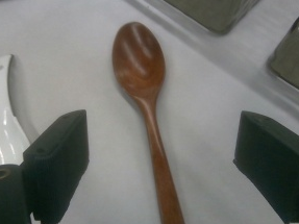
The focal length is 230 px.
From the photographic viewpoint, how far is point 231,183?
6.25 inches

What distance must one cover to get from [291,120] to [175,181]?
97 mm

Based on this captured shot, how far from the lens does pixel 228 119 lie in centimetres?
17.4

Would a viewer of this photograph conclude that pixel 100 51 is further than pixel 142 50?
Yes

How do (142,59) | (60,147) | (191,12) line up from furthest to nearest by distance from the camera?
1. (191,12)
2. (142,59)
3. (60,147)

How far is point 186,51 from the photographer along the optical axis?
0.639ft

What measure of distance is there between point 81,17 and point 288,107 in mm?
196

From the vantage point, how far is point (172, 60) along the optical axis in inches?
7.60

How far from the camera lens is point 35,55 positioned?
204 mm

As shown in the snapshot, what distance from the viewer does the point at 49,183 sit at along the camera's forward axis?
6.5 centimetres

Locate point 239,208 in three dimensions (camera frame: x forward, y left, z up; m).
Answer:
(0.153, -0.060, -0.064)

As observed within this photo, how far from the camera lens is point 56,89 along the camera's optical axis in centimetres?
19.1

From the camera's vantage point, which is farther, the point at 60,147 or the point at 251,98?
the point at 251,98

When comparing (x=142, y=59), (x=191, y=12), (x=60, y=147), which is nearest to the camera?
(x=60, y=147)

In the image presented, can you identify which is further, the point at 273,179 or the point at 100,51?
the point at 100,51

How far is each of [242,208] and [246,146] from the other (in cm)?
8.1

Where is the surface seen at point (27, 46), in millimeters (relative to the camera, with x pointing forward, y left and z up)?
(208, 115, 62)

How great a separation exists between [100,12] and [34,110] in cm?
11.0

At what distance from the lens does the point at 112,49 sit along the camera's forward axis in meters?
0.201

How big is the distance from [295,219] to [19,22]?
25.9 cm

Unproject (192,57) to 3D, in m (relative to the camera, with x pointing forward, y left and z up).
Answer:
(0.192, -0.036, 0.046)

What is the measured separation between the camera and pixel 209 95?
0.593 feet

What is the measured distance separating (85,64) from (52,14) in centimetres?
7.0
